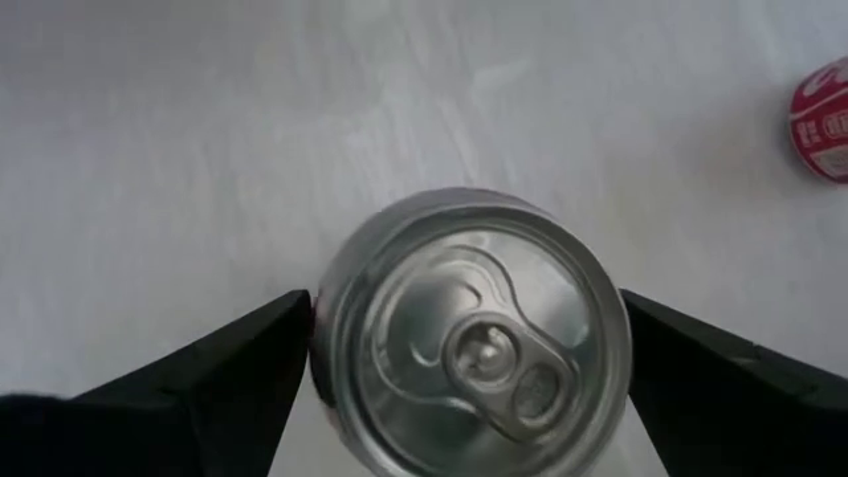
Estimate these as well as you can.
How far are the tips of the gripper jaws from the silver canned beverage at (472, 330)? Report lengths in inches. Roughly 1 inch
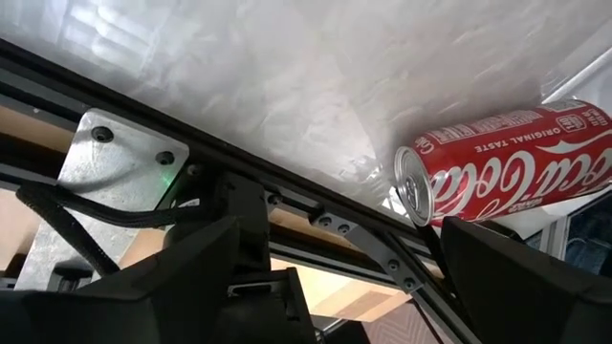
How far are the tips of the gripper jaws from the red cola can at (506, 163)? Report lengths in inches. Roughly 5 inches
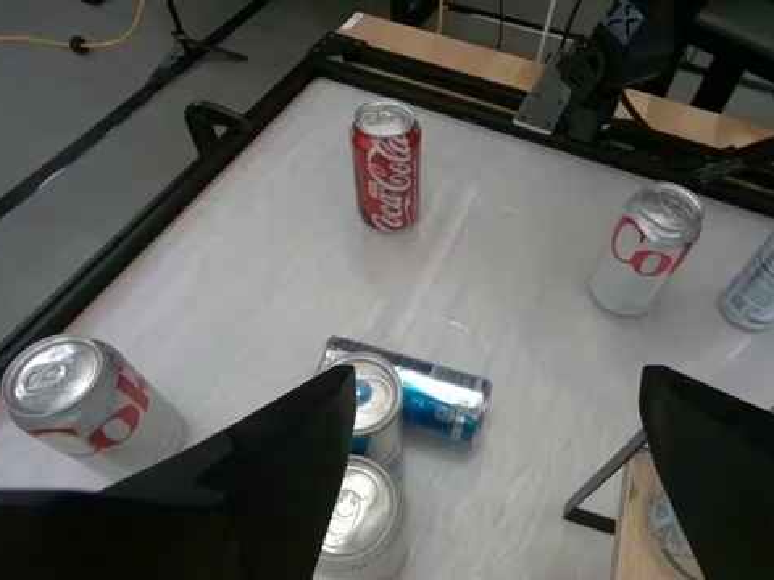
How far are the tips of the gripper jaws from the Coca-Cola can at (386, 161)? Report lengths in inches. Roughly 15 inches
